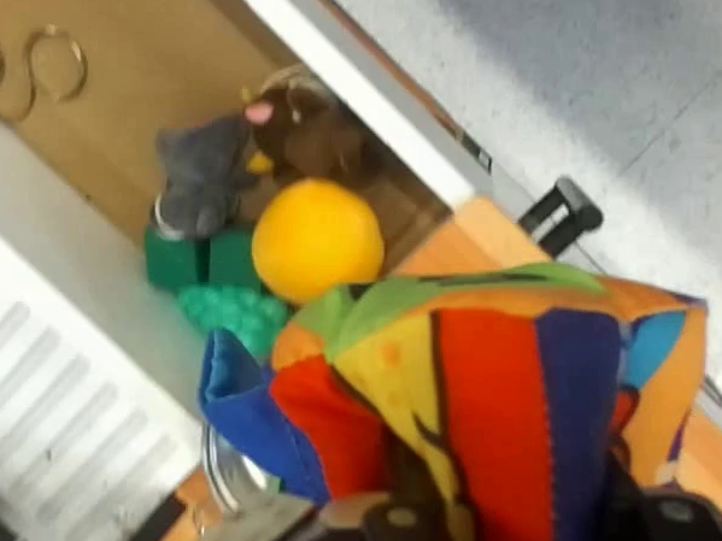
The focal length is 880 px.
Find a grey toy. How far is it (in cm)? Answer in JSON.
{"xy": [199, 151], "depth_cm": 43.6}
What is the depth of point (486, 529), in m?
0.139
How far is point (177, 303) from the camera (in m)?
0.469
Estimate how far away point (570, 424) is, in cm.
13.7
